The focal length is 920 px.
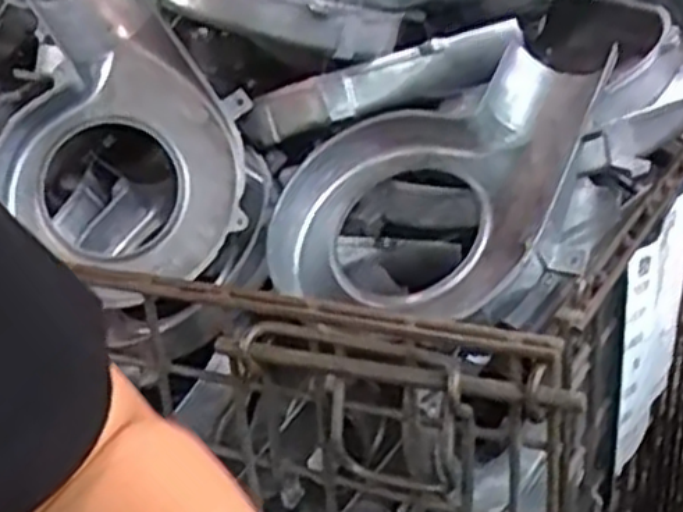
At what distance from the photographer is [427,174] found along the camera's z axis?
52.0 cm

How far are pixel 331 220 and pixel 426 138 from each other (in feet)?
0.232

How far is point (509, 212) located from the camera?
0.492m

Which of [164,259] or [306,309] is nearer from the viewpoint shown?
[306,309]

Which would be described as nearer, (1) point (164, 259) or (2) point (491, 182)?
(2) point (491, 182)

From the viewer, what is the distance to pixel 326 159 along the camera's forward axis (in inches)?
20.65

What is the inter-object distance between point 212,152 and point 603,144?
235 millimetres

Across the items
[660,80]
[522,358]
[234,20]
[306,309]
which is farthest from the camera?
[660,80]

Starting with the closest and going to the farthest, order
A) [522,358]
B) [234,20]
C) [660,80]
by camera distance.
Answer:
[522,358], [234,20], [660,80]

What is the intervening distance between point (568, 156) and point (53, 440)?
0.977 ft

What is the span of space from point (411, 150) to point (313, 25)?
88 millimetres

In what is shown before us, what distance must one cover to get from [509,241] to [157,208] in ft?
0.855

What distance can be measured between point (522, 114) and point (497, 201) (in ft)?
0.163

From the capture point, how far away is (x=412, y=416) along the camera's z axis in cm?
45.1

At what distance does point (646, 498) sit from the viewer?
703mm

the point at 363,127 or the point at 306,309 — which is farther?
the point at 363,127

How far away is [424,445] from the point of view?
1.499ft

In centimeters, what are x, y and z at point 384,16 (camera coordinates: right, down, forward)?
(2.6, -14.3, 55.0)

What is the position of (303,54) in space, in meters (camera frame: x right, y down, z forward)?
(-0.024, -0.127, 0.586)

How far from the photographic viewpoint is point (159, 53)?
57.4 centimetres

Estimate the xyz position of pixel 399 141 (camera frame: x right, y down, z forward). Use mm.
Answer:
(34, -66, 530)

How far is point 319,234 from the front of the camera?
20.52 inches

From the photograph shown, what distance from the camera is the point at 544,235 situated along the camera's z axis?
0.439m
